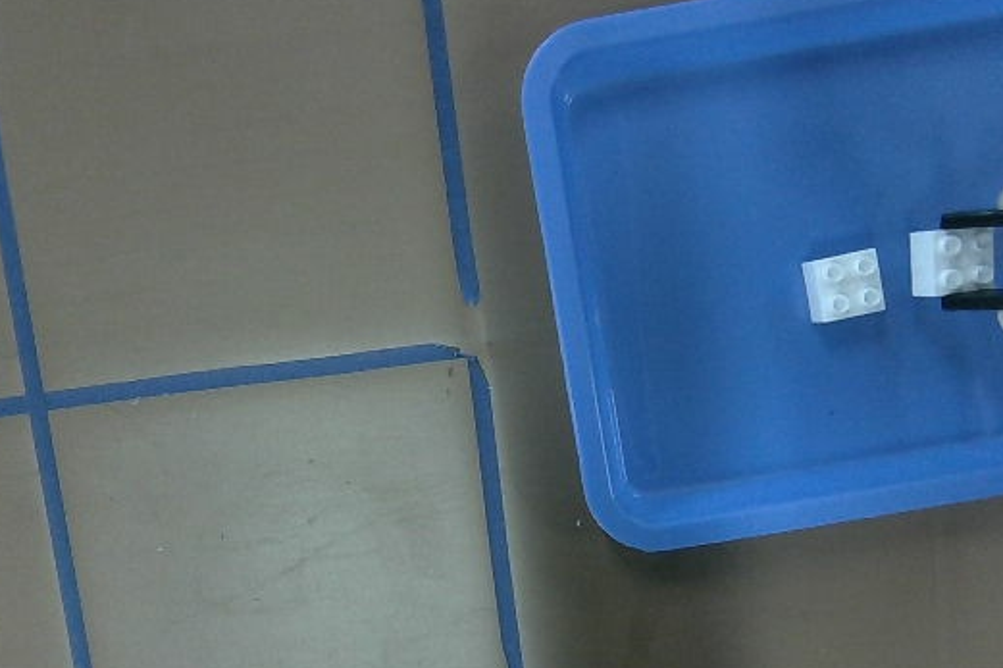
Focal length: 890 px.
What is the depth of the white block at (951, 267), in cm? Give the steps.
Actual span ≈ 3.0 cm
Edge pixels: (950, 231), (953, 292)
Span in the image = sqrt((953 - 950)^2 + (292 - 231)^2) = 61 px
Distance = focal length * actual span / span in the image = 890 * 3.0 / 61 = 43.8 cm
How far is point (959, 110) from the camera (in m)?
0.461
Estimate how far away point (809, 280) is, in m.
0.459
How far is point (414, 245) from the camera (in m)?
0.473
